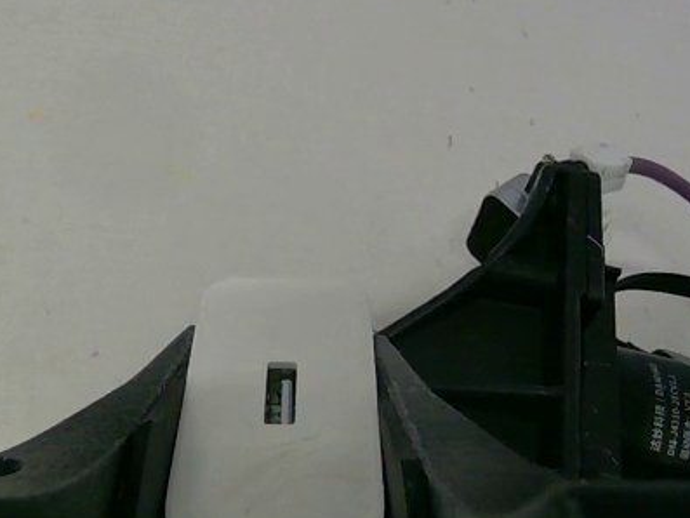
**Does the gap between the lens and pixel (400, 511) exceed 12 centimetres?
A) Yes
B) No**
B

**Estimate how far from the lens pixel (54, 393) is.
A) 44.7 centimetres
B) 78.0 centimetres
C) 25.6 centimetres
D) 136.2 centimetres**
C

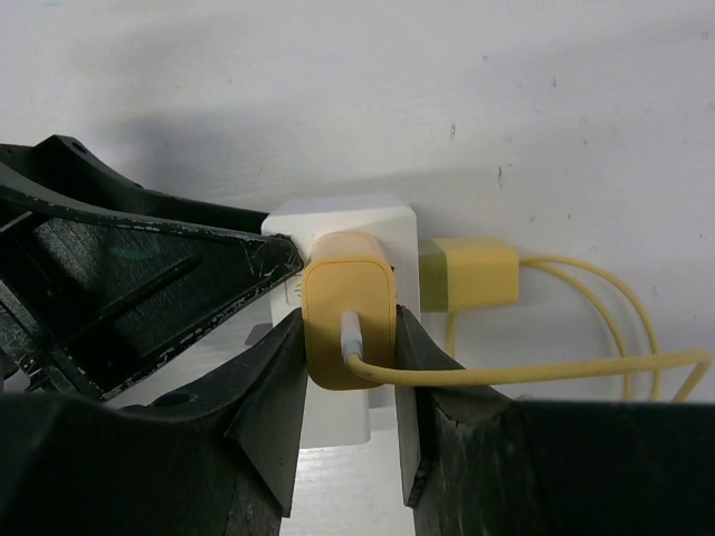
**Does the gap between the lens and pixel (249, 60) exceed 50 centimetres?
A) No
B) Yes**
A

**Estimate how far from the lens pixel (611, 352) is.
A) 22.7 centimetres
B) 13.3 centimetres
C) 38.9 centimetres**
A

